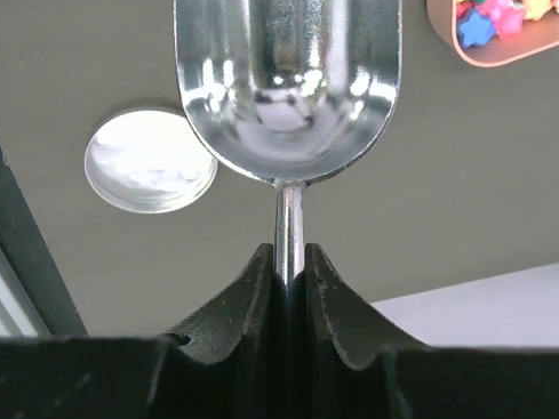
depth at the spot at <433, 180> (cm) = 40.5
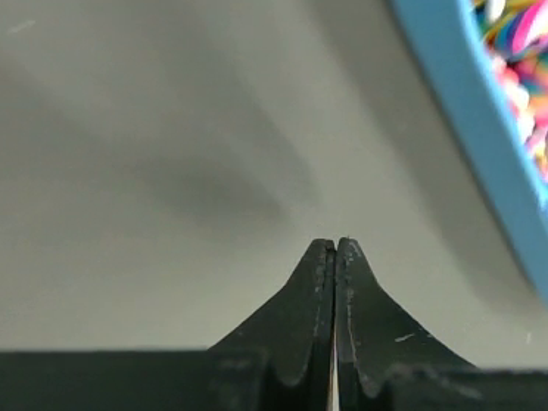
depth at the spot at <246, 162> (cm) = 15.6
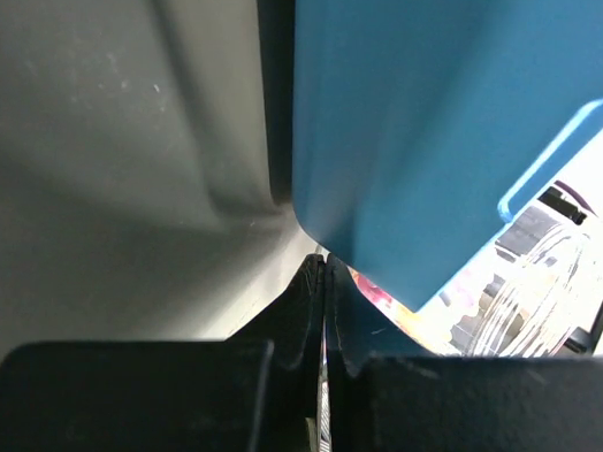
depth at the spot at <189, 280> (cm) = 9.7
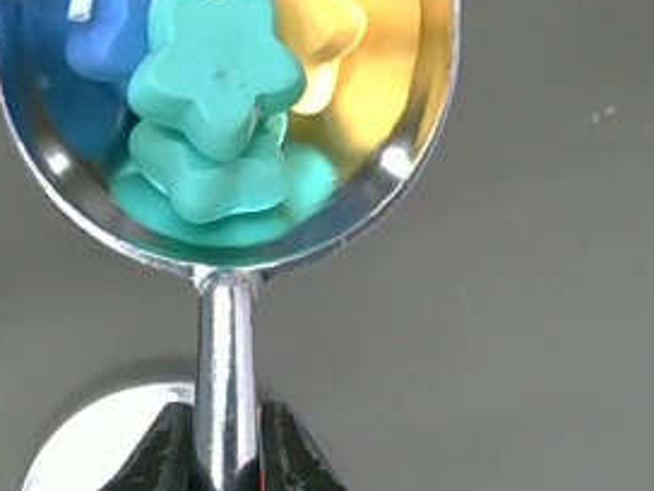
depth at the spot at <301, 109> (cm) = 12.6
